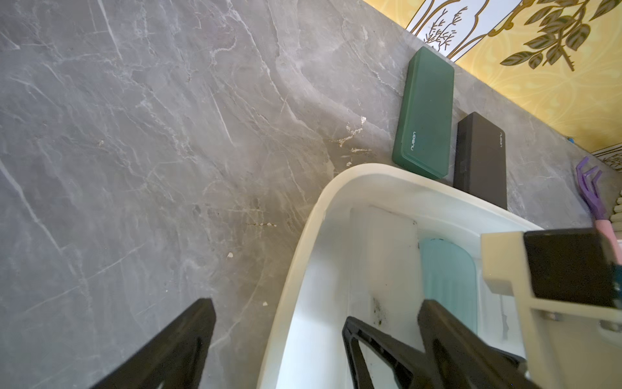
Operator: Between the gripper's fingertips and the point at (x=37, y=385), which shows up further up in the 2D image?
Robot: The gripper's fingertips
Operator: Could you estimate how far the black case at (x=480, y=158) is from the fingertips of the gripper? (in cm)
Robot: Approximately 33.4 cm
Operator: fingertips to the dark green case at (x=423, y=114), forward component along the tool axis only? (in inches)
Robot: Approximately 9.7 in
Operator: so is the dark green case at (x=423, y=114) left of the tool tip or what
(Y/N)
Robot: N
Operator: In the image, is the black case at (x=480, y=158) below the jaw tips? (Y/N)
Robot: N
